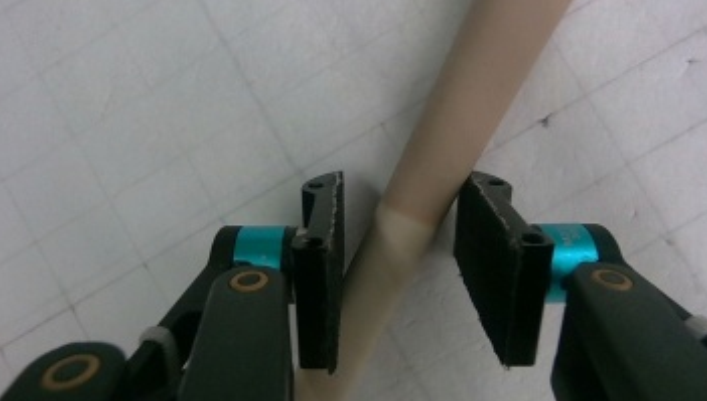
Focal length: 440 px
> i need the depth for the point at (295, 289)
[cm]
6.9 centimetres
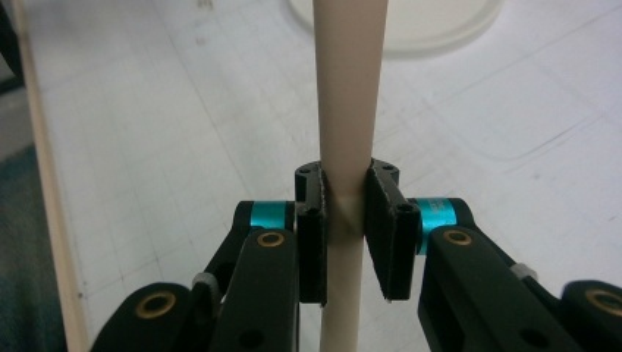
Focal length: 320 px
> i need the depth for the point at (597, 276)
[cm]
18.4 centimetres
